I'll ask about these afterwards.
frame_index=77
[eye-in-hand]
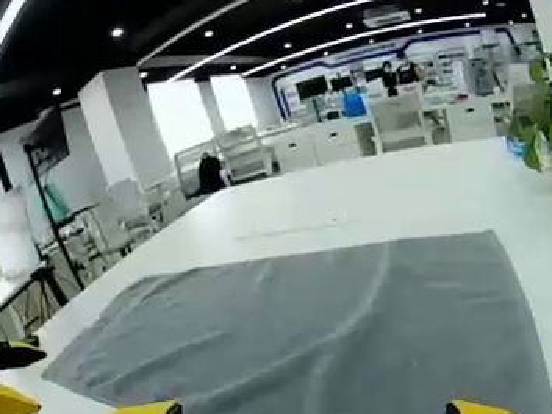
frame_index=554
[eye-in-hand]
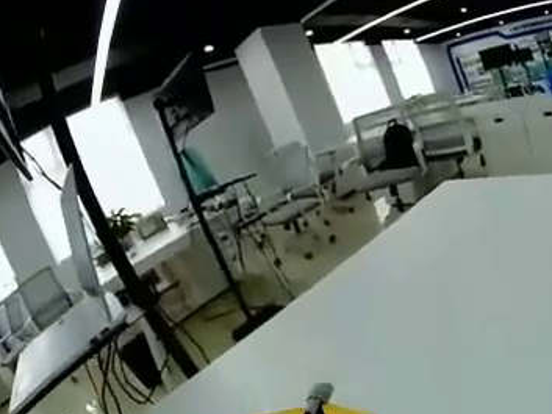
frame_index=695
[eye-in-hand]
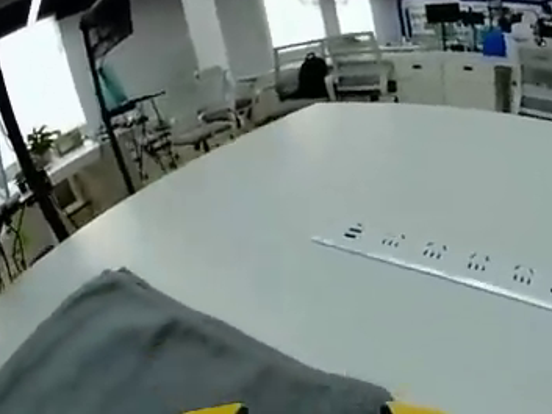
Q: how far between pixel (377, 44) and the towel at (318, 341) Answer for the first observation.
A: 6.72 metres
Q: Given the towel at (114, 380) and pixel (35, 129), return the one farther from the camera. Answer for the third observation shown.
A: Pixel (35, 129)
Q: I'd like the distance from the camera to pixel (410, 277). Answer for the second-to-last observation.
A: 0.46 metres
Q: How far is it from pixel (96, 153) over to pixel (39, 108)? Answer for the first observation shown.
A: 1.31 metres
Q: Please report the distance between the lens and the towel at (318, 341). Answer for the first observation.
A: 0.33 metres
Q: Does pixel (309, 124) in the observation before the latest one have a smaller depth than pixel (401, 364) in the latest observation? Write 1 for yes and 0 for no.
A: 0
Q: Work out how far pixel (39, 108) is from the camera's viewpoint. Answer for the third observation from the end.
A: 4.11 metres
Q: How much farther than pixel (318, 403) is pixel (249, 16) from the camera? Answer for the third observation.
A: 3.82 metres
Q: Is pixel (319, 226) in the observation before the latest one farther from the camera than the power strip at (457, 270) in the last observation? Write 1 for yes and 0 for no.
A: 1
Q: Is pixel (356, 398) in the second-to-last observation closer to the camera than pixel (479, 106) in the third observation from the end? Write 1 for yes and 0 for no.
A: 1
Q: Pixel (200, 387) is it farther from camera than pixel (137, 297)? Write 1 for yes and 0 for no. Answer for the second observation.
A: 0
